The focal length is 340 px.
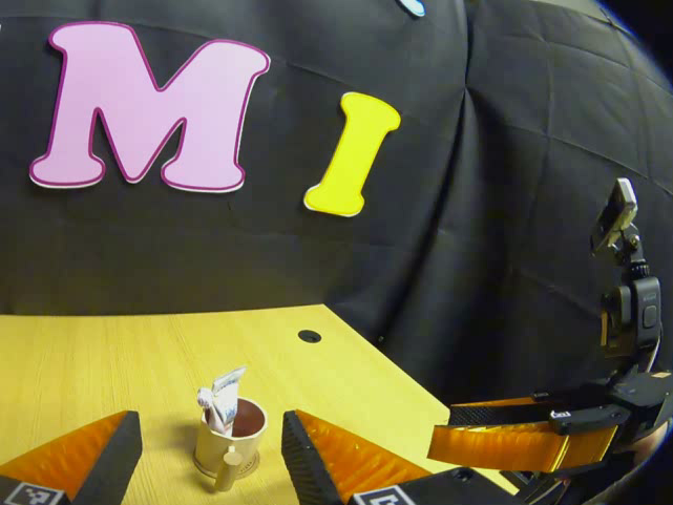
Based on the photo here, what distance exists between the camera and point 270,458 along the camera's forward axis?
37.7cm

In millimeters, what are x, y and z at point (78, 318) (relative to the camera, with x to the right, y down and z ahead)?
(-493, 149, 501)

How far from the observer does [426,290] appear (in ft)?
3.057

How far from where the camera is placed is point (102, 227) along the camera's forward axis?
451 millimetres

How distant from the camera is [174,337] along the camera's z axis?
1.857 feet

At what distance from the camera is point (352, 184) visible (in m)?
0.711

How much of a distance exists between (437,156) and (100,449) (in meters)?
0.903

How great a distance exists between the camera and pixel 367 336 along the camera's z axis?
1002 millimetres

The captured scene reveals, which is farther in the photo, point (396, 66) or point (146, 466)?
point (396, 66)

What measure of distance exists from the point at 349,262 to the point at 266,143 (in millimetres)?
391

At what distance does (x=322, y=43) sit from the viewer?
523mm

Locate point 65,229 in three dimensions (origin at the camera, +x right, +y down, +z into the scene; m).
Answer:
(-0.426, -0.050, 0.410)

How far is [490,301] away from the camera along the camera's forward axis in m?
0.836

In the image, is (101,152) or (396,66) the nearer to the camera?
(101,152)

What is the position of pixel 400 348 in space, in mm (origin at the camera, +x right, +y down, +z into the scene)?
(208, 312, 970)

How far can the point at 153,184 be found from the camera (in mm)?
473

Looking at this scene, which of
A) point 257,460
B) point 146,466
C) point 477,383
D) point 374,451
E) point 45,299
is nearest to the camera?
point 374,451

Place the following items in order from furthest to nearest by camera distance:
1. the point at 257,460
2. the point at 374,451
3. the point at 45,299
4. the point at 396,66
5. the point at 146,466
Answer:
the point at 396,66 > the point at 45,299 > the point at 257,460 > the point at 146,466 > the point at 374,451

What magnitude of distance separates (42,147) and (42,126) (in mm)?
38

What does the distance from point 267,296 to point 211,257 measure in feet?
0.619

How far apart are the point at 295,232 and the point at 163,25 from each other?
0.509m

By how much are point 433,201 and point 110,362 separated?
2.804ft

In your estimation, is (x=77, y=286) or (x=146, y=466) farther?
(x=77, y=286)
